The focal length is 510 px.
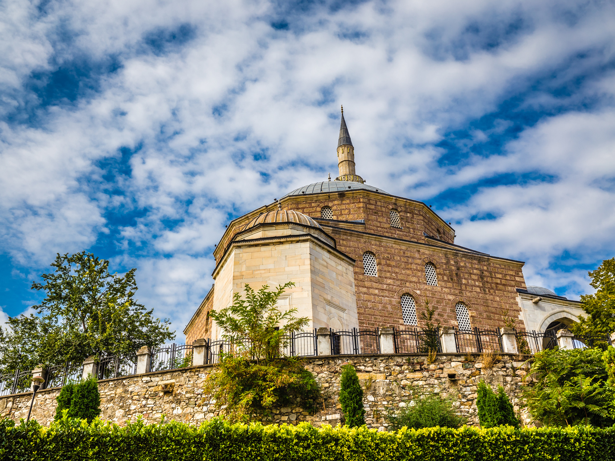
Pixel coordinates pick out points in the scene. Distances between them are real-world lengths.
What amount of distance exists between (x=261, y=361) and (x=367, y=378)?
94.8 inches

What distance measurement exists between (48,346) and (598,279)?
62.4 feet

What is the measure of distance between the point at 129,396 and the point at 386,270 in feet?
34.1

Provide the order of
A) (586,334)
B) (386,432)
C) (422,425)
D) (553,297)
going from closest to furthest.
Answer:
(386,432) → (422,425) → (586,334) → (553,297)

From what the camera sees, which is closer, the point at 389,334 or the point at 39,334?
the point at 389,334

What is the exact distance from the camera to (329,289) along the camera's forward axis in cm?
1510

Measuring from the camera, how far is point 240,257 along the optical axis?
15.1m

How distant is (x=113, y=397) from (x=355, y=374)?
600 centimetres

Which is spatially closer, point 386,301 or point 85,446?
point 85,446

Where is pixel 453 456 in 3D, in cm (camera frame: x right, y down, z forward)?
(242, 377, 846)

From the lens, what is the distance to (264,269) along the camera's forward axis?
1490 cm

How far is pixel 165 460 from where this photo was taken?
24.6 feet

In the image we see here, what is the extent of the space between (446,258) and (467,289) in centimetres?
145

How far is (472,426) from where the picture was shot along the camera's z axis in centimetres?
939

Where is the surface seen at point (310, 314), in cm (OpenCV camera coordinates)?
(9, 231, 1389)

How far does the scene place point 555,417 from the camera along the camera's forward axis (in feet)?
33.1

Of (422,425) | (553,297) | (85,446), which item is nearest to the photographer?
(85,446)

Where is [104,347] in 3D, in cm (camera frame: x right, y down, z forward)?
(-690, 398, 1711)

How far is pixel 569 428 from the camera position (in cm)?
916

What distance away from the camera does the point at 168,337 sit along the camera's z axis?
1911cm

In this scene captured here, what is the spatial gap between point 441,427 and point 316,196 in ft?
46.9

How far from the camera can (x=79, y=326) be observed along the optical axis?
18156mm

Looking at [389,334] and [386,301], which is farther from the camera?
[386,301]
